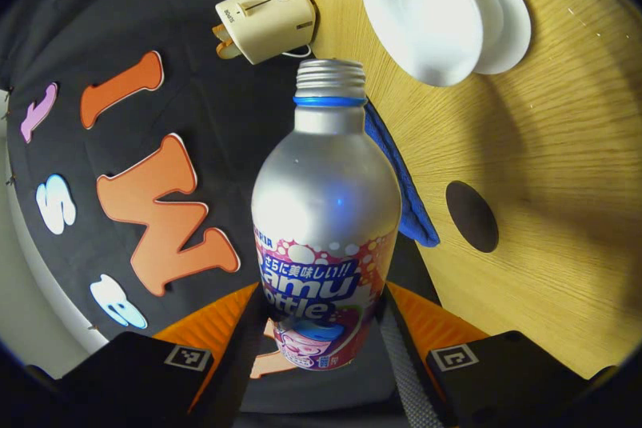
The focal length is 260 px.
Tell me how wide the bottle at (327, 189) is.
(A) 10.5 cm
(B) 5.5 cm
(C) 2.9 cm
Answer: B
